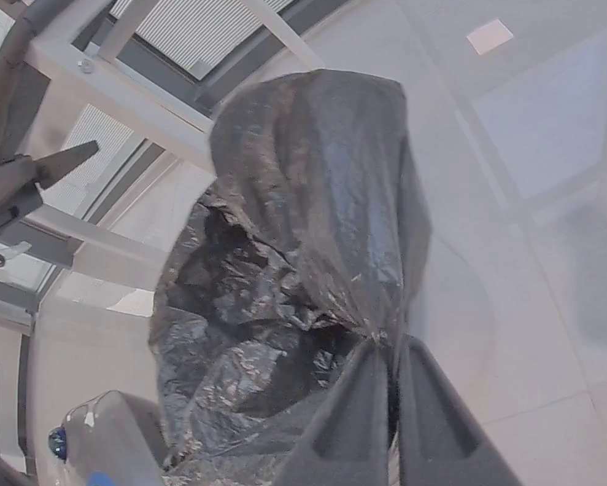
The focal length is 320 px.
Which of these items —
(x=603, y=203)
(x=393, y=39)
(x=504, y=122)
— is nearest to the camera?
(x=603, y=203)

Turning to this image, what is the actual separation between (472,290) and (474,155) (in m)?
0.172

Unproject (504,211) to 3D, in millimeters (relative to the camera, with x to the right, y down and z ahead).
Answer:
(227, -29, 314)

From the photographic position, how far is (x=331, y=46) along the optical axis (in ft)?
2.100

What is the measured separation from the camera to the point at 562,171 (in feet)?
0.888

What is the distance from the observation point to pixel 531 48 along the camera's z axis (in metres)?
0.313

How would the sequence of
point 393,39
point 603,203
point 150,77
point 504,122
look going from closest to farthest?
point 603,203, point 504,122, point 393,39, point 150,77

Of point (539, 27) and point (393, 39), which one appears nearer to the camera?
point (539, 27)

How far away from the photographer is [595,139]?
24.4cm

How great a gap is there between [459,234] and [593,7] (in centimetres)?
40.5

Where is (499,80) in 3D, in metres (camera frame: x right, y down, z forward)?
(0.268, -0.223, 0.345)

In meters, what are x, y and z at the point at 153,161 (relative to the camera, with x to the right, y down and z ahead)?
(-0.579, -0.280, 1.166)

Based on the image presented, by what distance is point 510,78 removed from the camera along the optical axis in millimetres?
332

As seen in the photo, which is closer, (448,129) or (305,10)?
(448,129)

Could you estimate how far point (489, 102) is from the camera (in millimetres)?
350

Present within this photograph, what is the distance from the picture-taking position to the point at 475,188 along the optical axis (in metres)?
0.344

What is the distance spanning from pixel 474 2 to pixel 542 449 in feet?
2.167

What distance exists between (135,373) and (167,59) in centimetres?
88.0

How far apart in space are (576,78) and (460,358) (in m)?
0.378

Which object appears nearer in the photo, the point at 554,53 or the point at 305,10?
the point at 554,53

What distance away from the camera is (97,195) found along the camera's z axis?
1400 mm

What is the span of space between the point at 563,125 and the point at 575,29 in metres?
0.171

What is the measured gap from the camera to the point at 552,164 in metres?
0.280
